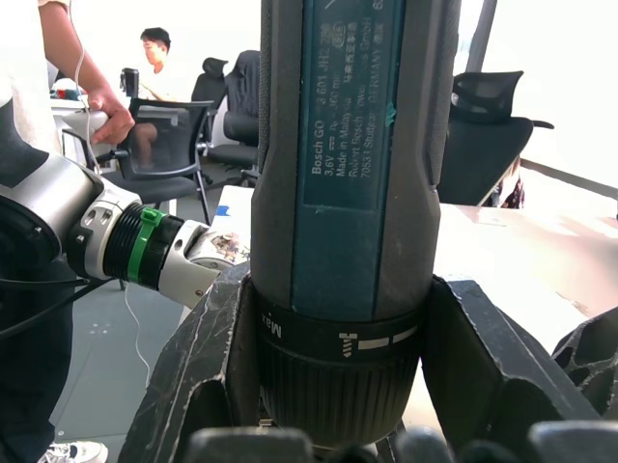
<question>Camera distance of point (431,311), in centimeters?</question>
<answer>8.0 cm</answer>
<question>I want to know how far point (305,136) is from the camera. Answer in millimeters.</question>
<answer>64 mm</answer>
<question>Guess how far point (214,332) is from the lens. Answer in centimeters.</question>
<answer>6.4 cm</answer>
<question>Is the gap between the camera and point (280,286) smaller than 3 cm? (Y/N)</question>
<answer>N</answer>
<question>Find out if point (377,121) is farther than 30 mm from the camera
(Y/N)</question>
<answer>Y</answer>
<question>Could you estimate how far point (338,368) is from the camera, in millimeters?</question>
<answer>74 mm</answer>
